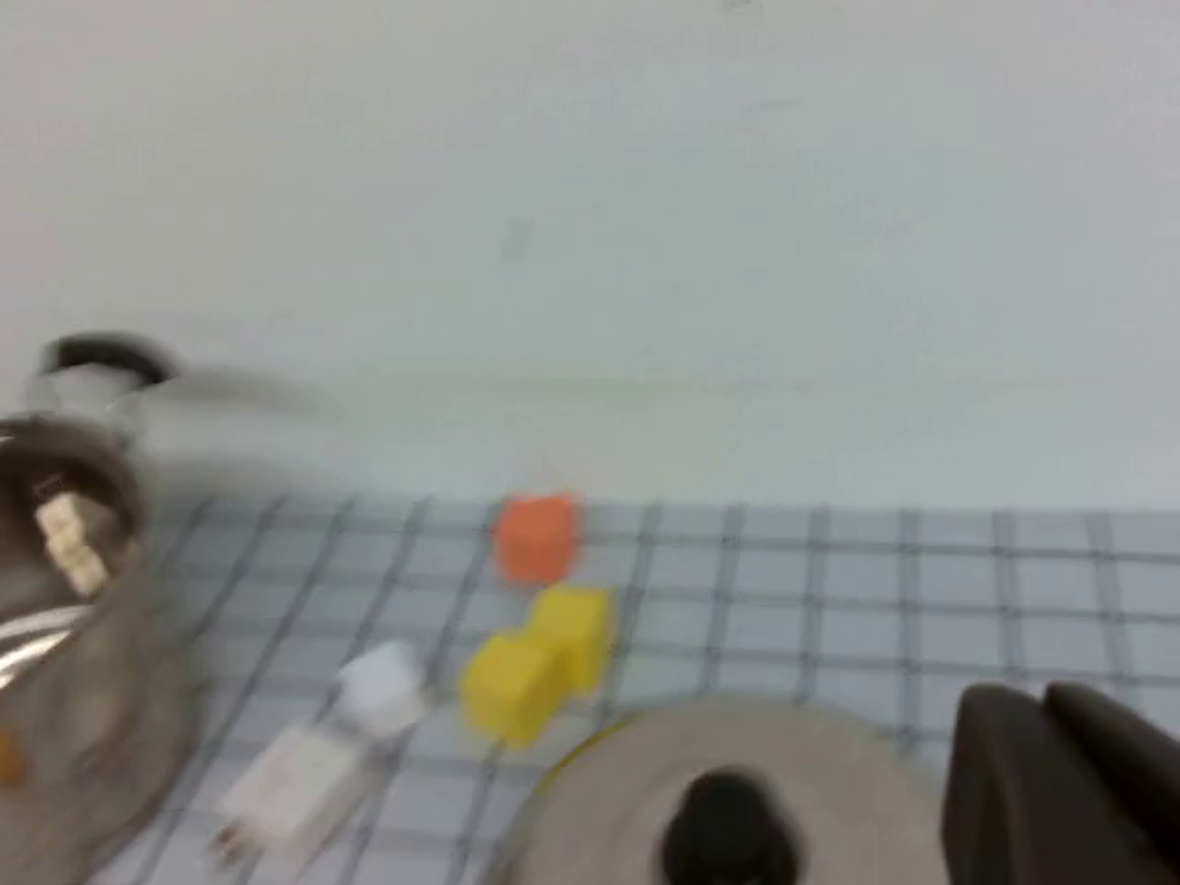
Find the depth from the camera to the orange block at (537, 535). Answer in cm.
62.1 cm
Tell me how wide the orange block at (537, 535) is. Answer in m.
0.050 m
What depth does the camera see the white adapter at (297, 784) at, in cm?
51.6 cm
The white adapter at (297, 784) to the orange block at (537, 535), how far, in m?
0.183 m
